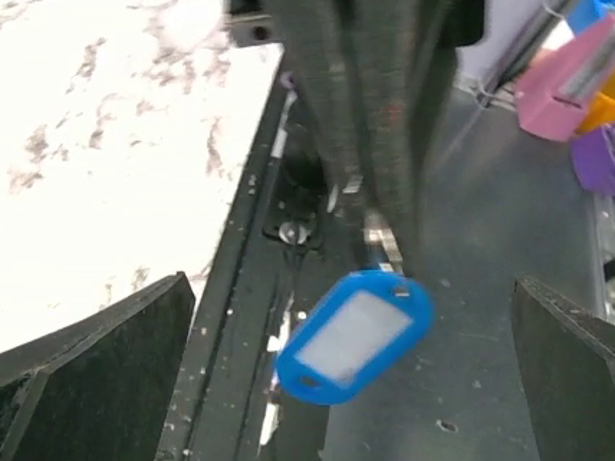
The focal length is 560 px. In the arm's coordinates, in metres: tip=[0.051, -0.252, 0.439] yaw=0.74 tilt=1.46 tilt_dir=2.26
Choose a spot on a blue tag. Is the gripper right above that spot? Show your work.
Blue tag: at (374, 313)
Spot straight below the gripper: (349, 290)
Gap right in the picture ≈ -0.002 m
Gap up in the picture ≈ -0.016 m
Picture right, in the arm's axes = (cos(yaw), sin(yaw)) = (cos(0.74), sin(0.74)) = (0.738, 0.674)
Picture up, in the arm's axes = (-sin(yaw), cos(yaw)) = (-0.674, 0.738)
Move = gap right × picture right + gap up × picture up = -0.002 × (0.738, 0.674) + (-0.016) × (-0.674, 0.738) = (0.009, -0.013) m
Goal = tip + move = (0.051, -0.252) + (0.009, -0.013) = (0.060, -0.265) m
Distance to move = √(0.009² + (-0.013)²) = 0.016 m
Lined up (within 0.02 m)? 0.016 < 0.02, so yes
